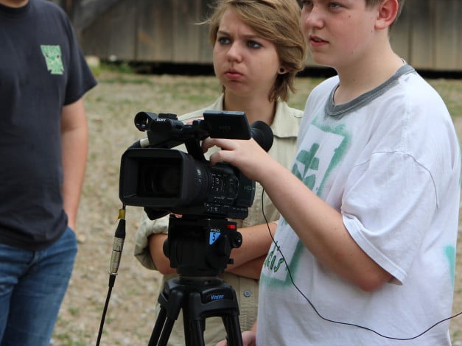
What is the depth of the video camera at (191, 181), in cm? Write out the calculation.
Edges: (124, 151), (267, 151)
Real size ≈ 31.1 cm
Size in the image = 267 - 124 = 143 px
Focal length ≈ 1840 px
Depth = focal length · real size / size in the image = 1840 · 31.1 / 143 = 400.2 cm
